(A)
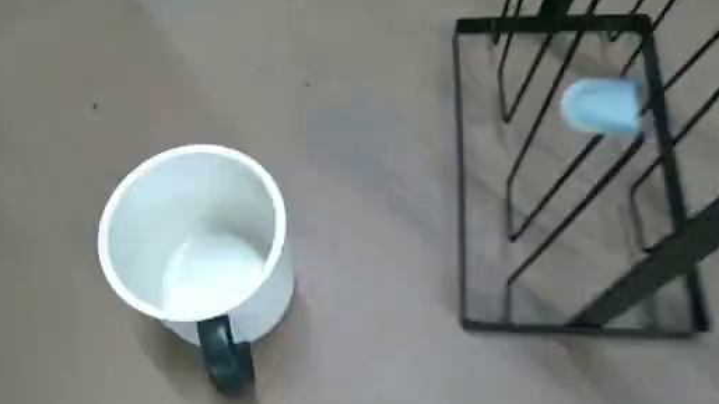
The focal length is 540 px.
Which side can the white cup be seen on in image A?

left

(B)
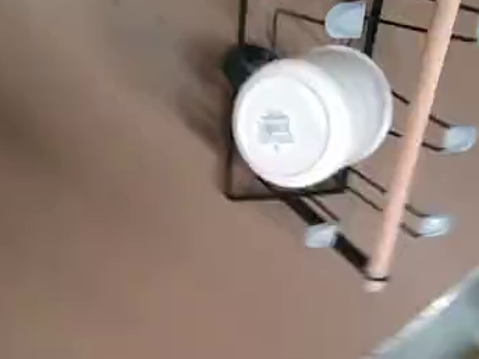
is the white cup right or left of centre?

right

